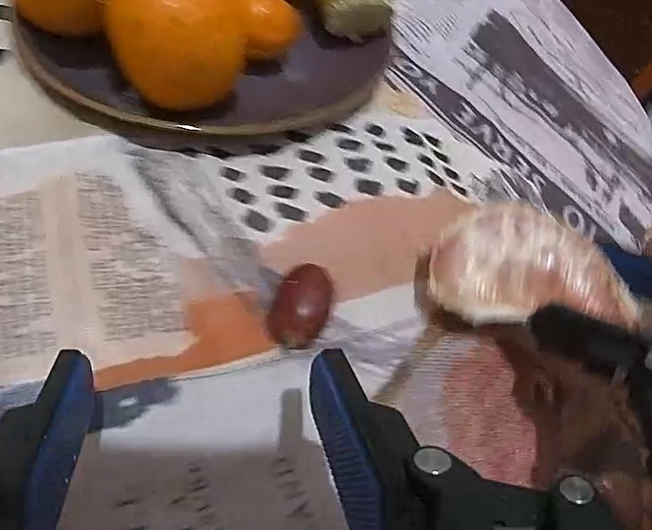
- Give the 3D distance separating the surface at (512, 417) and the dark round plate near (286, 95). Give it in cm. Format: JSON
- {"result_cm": 16.2}
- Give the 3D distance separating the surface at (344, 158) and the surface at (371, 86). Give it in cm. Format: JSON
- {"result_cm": 3.9}
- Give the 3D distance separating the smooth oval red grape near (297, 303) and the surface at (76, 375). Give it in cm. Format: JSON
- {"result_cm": 7.8}
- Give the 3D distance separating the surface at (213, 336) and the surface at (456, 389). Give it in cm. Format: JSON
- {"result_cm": 8.9}
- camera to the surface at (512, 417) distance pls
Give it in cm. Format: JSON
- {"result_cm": 18.2}
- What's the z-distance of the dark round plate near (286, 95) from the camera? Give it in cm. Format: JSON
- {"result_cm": 21.5}
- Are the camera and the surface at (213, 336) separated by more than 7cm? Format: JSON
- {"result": true}
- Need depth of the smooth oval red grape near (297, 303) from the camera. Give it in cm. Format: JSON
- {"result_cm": 16.3}
